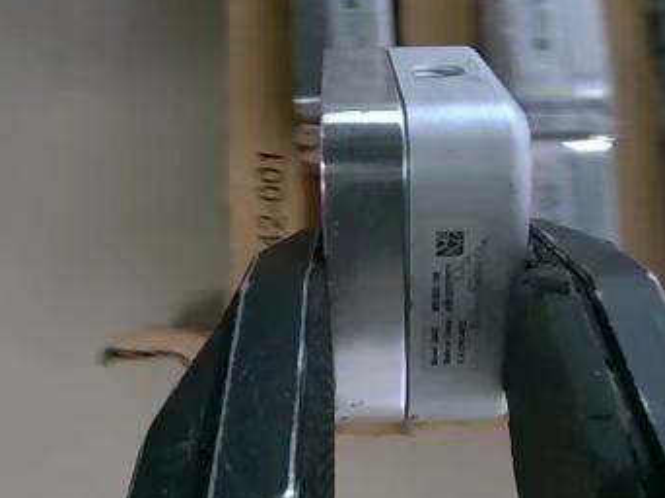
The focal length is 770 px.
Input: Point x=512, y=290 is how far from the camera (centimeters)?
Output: Point x=512, y=290 sits about 8.8 cm away.
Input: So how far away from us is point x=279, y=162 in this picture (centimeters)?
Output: About 18.5 cm.
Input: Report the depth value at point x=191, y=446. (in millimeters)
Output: About 63 mm.
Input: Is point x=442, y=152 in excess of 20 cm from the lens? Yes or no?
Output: no
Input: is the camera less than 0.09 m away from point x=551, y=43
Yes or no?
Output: no
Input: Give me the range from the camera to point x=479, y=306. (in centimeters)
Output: I'd estimate 8.9 cm.
